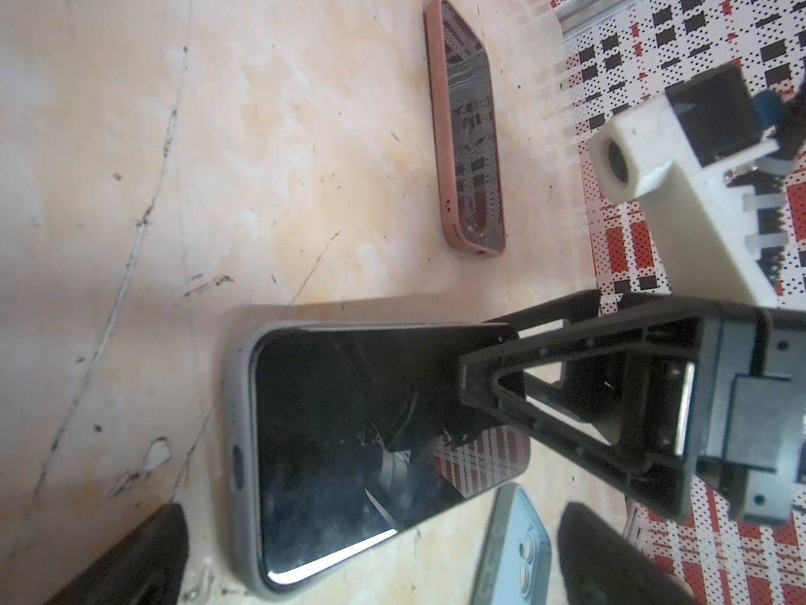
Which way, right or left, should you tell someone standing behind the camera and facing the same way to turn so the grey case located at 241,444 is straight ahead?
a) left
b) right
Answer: a
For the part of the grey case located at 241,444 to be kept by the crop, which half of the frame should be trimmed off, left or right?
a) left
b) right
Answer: b
